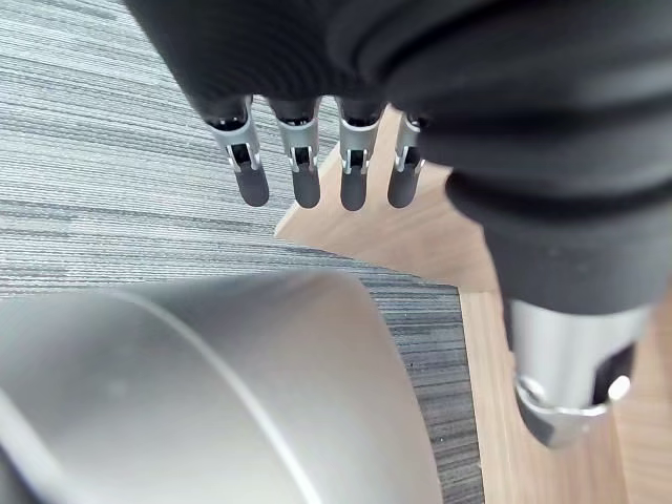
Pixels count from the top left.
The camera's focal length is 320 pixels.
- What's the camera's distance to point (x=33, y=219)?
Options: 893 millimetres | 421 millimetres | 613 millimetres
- 421 millimetres
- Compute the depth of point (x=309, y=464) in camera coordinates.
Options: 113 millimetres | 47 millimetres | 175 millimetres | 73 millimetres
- 47 millimetres
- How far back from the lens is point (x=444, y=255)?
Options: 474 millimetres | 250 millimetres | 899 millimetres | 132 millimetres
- 474 millimetres
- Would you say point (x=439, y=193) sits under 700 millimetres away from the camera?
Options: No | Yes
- Yes
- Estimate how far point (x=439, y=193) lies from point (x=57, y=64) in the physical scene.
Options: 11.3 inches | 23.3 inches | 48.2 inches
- 23.3 inches
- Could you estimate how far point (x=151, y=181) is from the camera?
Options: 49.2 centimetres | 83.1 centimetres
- 49.2 centimetres
